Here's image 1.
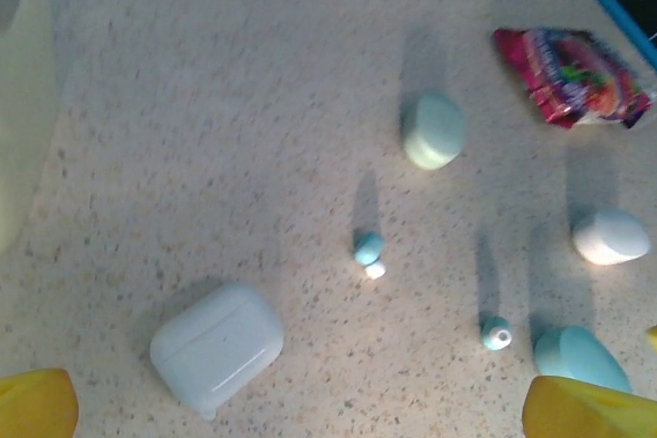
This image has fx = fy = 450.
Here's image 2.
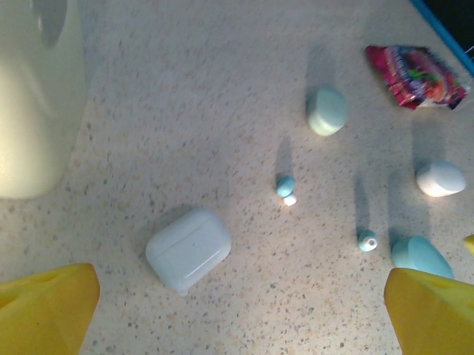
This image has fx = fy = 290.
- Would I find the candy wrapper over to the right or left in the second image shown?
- Right.
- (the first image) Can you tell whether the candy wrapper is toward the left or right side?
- Right.
